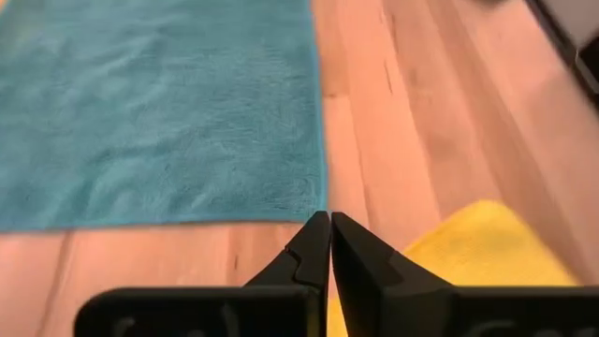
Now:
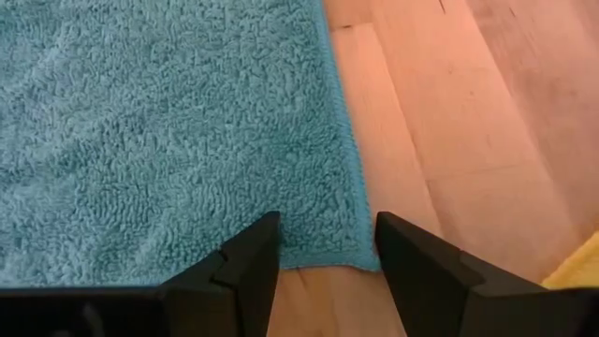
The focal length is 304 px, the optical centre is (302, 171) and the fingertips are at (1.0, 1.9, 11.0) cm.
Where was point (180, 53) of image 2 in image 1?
[232, 97]
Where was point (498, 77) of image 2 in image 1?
[416, 136]
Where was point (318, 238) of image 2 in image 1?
[297, 206]
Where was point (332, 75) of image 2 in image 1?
[319, 122]
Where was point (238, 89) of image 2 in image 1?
[264, 122]
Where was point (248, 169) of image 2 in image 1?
[263, 166]
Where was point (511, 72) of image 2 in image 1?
[423, 134]
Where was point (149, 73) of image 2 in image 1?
[213, 106]
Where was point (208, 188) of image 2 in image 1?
[239, 172]
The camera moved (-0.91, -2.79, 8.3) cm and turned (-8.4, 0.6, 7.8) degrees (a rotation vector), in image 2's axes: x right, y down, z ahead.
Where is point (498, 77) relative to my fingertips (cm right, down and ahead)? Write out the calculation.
Same point in image 1: (416, 136)
Lens distortion: small
With the camera's turn undone = (416, 136) rotated by (8.4, -0.6, -7.8) degrees = (407, 74)
Disparity in x = 407 - 498 = -91 px
Pixels from centre = 407 - 302 = 105 px
Depth = (focal length · move right - pixels from centre · move ahead) / disparity = (304 · (-0.91) - 105 · 8.3) / (-91) = (-276.64 - 871.5) / (-91) = -1148.14 / (-91) = 12.6 cm
Right of the camera = (x - centre x) · depth / focal length = (498 - 302) · 12.6 / 304 = 8.1 cm
Down from the camera = (y - centre y) · depth / focal length = (77 - 171) · 12.6 / 304 = -3.9 cm
From the fingertips = (right, down, depth) - fingertips = (8.1, -3.9, 12.6) - (1.0, 1.9, 11.0) = (7.1, -5.8, 1.6) cm
If I closed now, would that point be between the fingertips? no
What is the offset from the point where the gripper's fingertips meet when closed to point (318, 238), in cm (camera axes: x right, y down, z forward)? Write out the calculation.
Same point in image 1: (297, 206)
Lens distortion: small
With the camera's turn undone = (297, 206) rotated by (8.4, -0.6, -7.8) degrees = (296, 162)
Disparity in y = 162 - 238 = -76 px
Pixels from centre = 162 - 171 = -9 px
Depth = (focal length · move down - pixels from centre · move ahead) / disparity = (304 · (-2.79) - (-9) · 8.3) / (-76) = (-848.16 - (-74.7)) / (-76) = -773.46 / (-76) = 10.2 cm
Right of the camera = (x - centre x) · depth / focal length = (318 - 302) · 10.2 / 304 = 0.5 cm
Down from the camera = (y - centre y) · depth / focal length = (238 - 171) · 10.2 / 304 = 2.2 cm
From the fingertips = (right, down, depth) - fingertips = (0.5, 2.2, 10.2) - (1.0, 1.9, 11.0) = (-0.5, 0.3, -0.8) cm
If I closed now, would that point be between the fingertips? yes
